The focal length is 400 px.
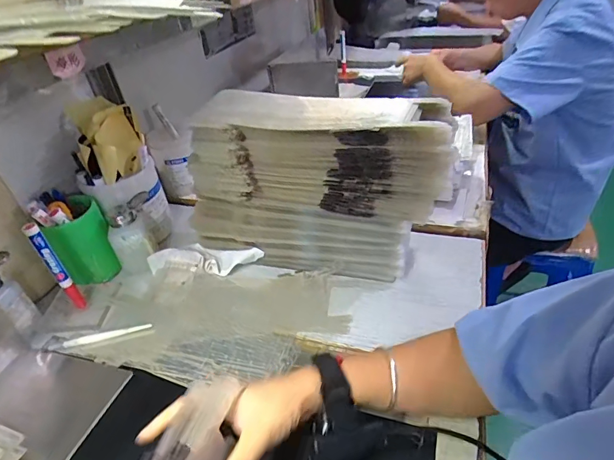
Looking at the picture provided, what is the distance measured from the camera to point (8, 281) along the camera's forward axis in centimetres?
53.7

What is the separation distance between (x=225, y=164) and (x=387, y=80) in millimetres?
1029

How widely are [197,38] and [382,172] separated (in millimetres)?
714

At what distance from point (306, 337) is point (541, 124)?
0.717 m

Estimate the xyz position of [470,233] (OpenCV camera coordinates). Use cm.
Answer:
(25.4, 0.6, 62.9)

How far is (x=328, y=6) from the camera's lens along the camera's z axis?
1.718 m

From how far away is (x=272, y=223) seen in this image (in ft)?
1.919

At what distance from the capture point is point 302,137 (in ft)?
1.582

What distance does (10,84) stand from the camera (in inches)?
12.10

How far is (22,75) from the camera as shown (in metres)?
0.314

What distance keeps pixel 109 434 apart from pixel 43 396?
9.9cm

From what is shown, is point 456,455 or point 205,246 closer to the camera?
point 456,455

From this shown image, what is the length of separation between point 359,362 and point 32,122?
56.7 centimetres

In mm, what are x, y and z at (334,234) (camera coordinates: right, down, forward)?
(38, 6, 559)

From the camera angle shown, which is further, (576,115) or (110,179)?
(576,115)

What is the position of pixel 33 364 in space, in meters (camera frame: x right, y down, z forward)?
(-0.356, 0.175, 0.526)

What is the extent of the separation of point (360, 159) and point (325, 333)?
0.727ft

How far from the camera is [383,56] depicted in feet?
4.766

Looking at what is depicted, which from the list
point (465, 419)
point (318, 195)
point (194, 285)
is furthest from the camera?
point (194, 285)

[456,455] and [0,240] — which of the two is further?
[0,240]

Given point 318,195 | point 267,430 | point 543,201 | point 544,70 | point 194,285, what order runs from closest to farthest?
point 267,430 → point 318,195 → point 194,285 → point 544,70 → point 543,201

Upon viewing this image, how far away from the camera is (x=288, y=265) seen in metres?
0.615

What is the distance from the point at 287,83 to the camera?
1015 millimetres
